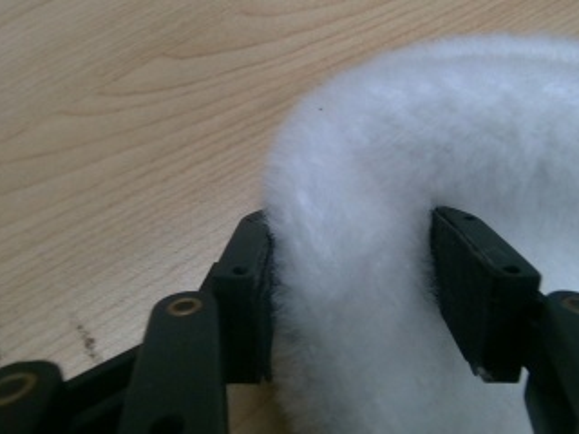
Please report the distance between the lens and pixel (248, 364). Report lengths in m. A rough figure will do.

0.07 metres.

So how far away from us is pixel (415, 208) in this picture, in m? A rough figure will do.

0.10 metres.

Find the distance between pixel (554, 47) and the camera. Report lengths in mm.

129 millimetres.

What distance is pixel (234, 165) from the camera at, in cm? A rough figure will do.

12 centimetres.

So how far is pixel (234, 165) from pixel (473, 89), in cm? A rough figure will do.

7 centimetres.

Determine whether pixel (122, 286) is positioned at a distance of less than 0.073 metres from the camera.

No.

